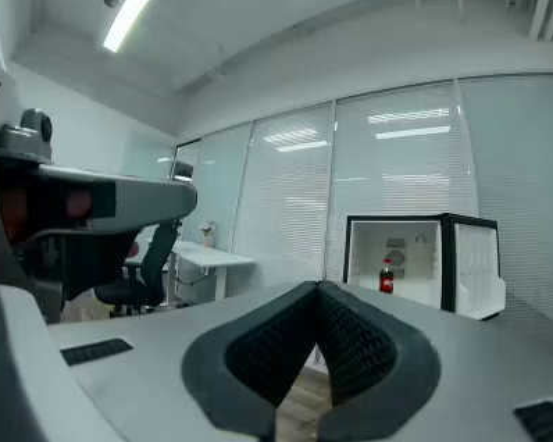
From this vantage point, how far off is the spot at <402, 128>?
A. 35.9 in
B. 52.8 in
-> B. 52.8 in
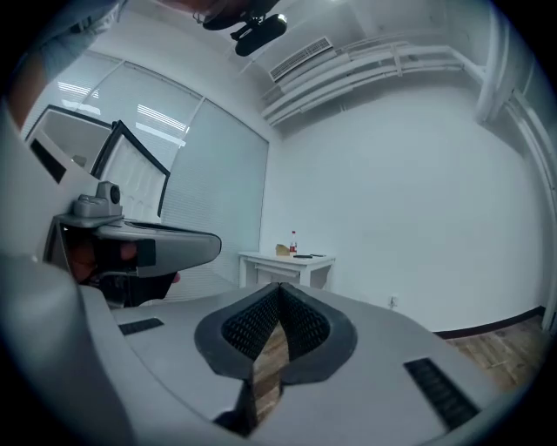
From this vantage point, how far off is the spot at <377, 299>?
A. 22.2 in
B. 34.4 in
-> B. 34.4 in
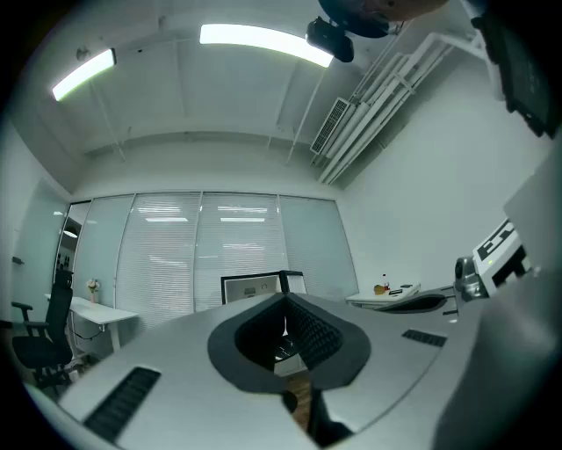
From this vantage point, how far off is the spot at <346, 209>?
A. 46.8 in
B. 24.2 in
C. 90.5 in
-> C. 90.5 in
